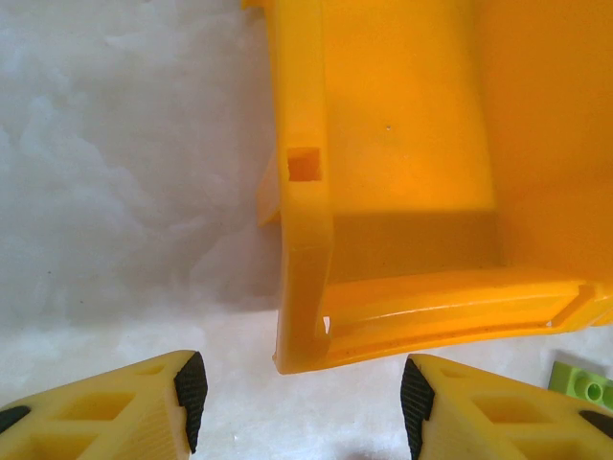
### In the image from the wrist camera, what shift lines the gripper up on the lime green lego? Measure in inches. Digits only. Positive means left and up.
[-4.8, -2.4]

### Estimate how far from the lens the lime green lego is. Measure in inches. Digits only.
6.5

